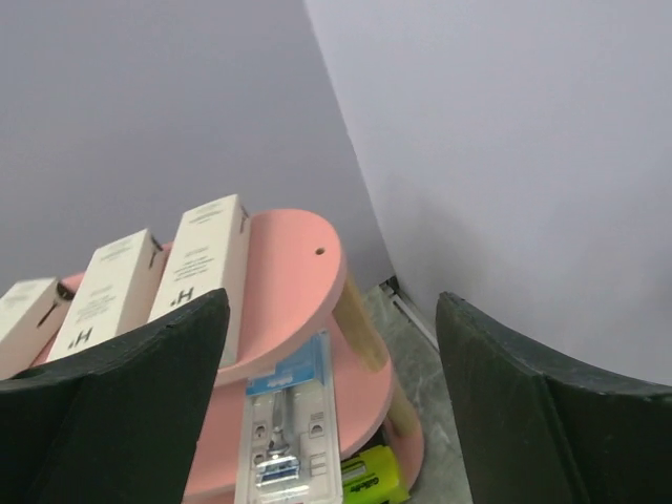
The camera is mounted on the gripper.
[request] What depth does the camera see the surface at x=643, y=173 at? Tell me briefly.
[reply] From the viewpoint of this photo, the surface at x=643, y=173 is 21.3 centimetres away.
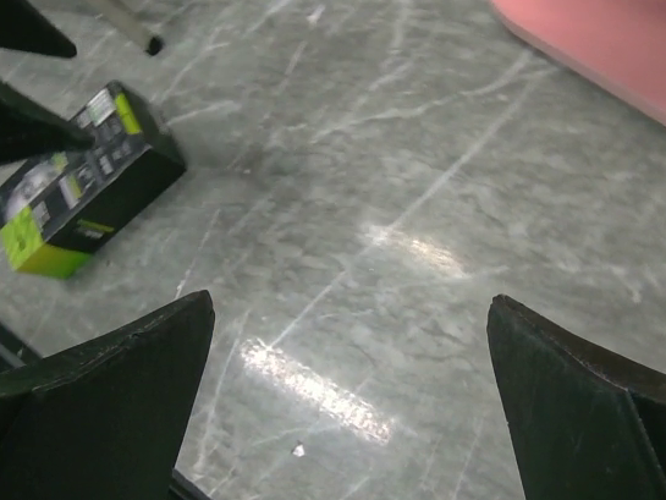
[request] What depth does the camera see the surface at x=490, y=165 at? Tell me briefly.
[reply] From the viewpoint of this photo, the surface at x=490, y=165 is 35.7 centimetres away.
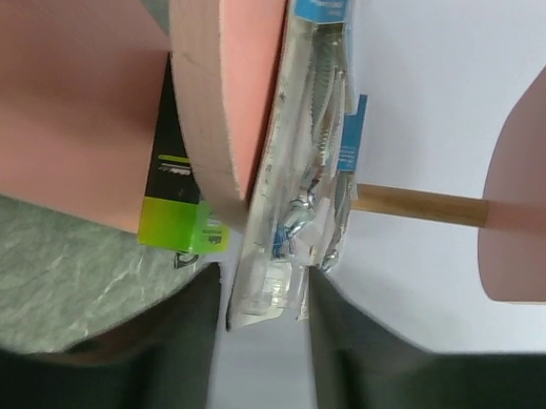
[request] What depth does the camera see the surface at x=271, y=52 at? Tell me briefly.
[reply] From the viewpoint of this photo, the surface at x=271, y=52 is 14.1 centimetres away.
